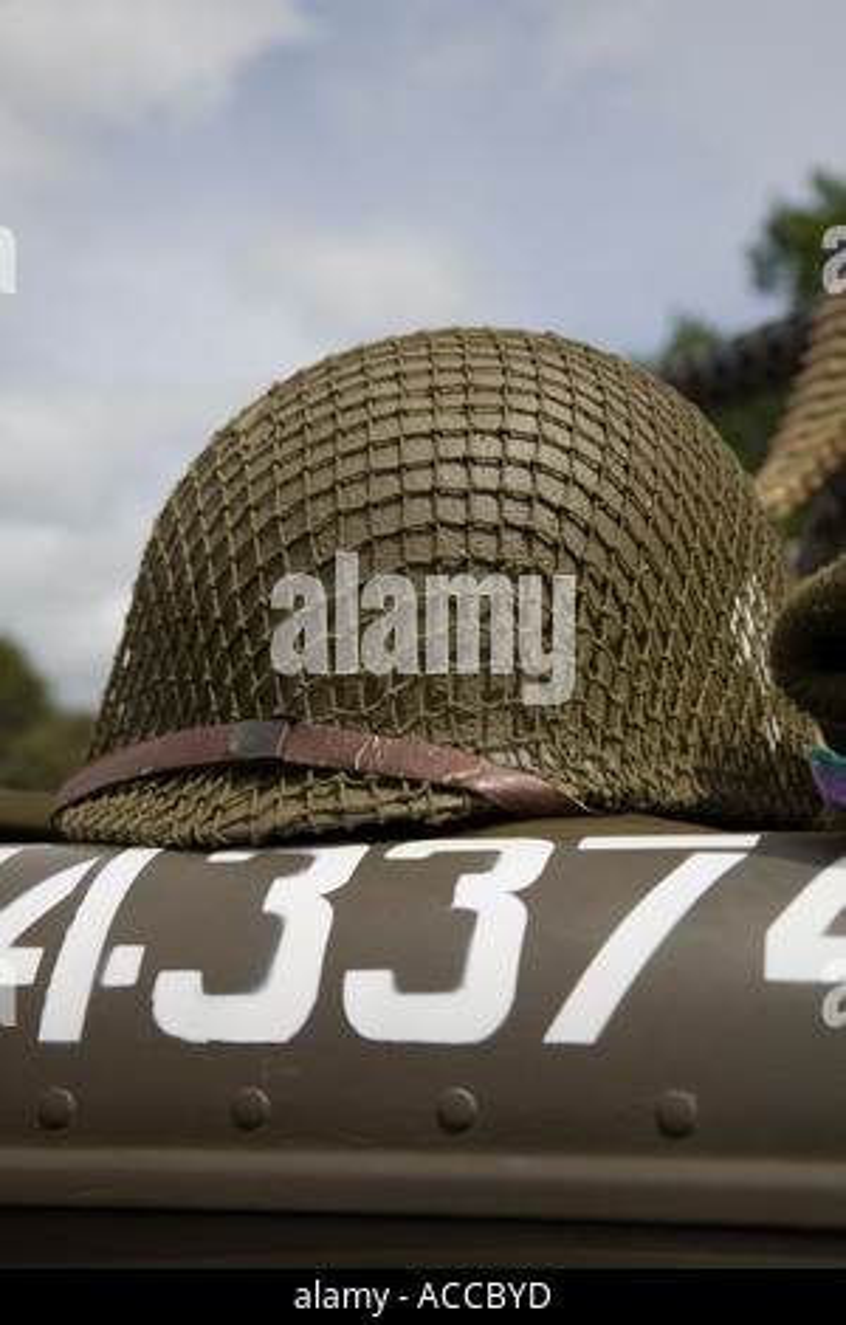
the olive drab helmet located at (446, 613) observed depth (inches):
33.0
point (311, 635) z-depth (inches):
33.3
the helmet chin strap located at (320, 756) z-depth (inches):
32.3
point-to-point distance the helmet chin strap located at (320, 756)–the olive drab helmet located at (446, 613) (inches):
2.8
